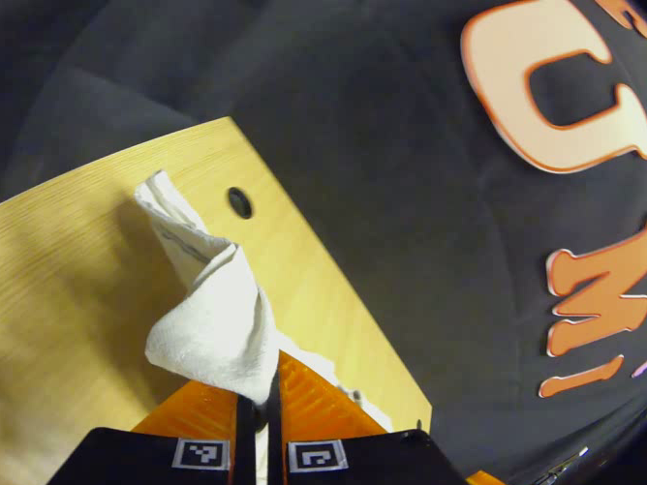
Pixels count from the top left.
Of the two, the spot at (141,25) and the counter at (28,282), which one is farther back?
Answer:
I think the spot at (141,25).
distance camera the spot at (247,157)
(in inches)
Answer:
It's 20.9 inches away.
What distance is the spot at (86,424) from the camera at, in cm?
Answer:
About 15.6 centimeters.
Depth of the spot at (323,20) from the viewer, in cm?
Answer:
33.7 centimeters.
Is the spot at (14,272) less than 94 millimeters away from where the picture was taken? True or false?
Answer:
false
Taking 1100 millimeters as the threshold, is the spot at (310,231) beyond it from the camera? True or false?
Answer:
false
